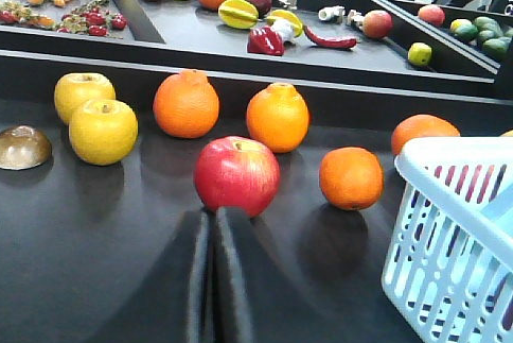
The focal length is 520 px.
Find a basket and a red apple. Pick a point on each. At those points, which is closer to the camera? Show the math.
Basket: at (465, 274), depth ≈ 40.9 cm
Red apple: at (378, 23), depth ≈ 144.2 cm
Depths: 40.9 < 144.2
Answer: basket
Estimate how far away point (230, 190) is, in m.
0.56
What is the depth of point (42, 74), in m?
0.76
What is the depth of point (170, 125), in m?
0.73
